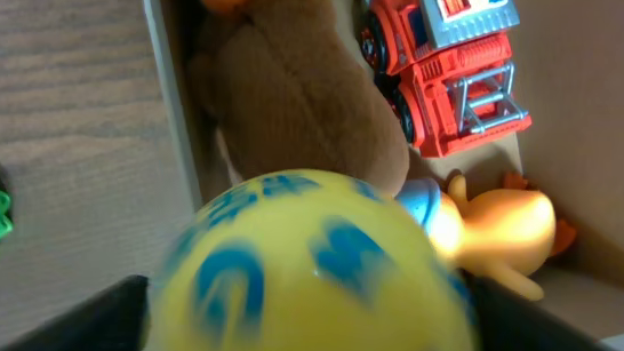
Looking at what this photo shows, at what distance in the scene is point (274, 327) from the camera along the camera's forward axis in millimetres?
68

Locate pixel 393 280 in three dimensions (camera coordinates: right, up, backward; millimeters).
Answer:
(16, -21, -74)

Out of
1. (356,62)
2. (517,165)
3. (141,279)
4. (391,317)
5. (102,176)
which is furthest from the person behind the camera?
(517,165)

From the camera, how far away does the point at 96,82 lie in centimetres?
20.9

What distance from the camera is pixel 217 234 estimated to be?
0.266 feet

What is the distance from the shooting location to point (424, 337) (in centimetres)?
7.1

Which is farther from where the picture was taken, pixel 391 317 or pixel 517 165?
pixel 517 165

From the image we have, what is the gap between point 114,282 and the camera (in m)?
0.218

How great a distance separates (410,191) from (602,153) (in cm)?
9.2

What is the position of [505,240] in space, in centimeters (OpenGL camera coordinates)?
(10.1, -3.4, -19.6)

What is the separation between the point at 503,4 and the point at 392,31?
0.162 feet

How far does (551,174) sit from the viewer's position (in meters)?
0.215

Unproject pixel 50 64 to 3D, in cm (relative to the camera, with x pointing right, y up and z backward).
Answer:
(-15.0, 6.3, -20.5)

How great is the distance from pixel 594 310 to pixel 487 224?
0.056 m

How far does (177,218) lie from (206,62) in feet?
0.369

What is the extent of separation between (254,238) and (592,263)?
0.202 meters

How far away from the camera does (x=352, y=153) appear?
13.4 cm

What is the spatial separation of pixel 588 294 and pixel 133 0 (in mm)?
286

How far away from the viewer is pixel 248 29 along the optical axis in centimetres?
13.5

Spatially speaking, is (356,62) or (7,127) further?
(7,127)

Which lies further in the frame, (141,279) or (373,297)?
(141,279)

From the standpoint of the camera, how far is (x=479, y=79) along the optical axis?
0.548ft

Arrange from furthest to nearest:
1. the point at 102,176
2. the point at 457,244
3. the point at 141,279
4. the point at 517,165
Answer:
the point at 517,165 → the point at 102,176 → the point at 457,244 → the point at 141,279
